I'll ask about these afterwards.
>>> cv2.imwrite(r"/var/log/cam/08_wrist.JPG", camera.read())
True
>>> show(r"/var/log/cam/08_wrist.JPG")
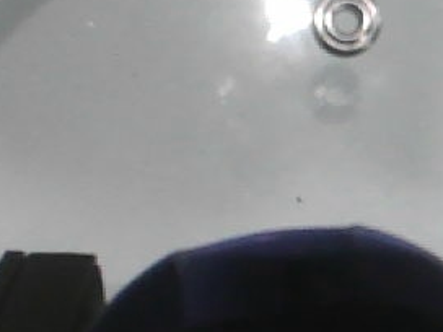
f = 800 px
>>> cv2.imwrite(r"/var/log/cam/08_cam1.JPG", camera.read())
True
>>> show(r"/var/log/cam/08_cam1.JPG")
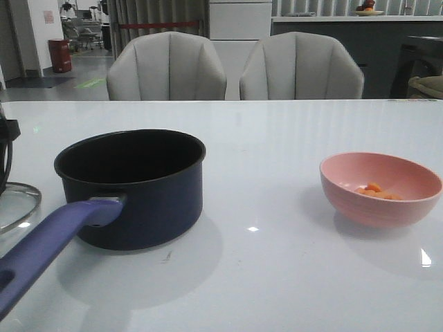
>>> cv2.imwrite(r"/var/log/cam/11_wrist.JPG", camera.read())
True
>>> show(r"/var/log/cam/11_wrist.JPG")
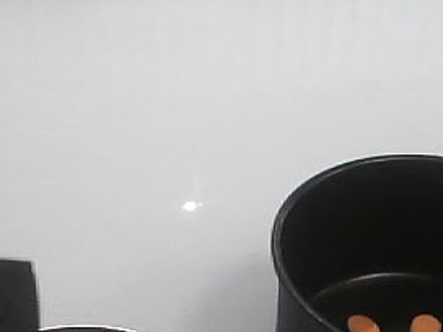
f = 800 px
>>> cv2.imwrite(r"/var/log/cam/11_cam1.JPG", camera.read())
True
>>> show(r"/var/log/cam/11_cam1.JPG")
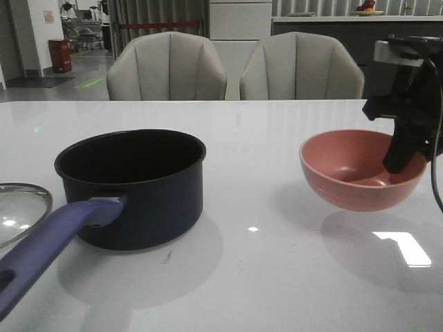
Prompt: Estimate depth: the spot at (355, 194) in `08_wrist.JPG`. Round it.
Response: 17 cm

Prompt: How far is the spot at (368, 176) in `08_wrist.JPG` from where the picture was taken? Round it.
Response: 16 cm

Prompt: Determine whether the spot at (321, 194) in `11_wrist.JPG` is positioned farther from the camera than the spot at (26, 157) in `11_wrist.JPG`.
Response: no

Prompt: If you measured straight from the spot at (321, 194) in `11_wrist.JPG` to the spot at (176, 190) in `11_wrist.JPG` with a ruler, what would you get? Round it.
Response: 17 cm

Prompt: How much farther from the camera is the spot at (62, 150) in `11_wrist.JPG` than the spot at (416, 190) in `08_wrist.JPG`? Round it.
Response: 46 cm

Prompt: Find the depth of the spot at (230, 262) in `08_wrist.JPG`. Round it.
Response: 8 cm

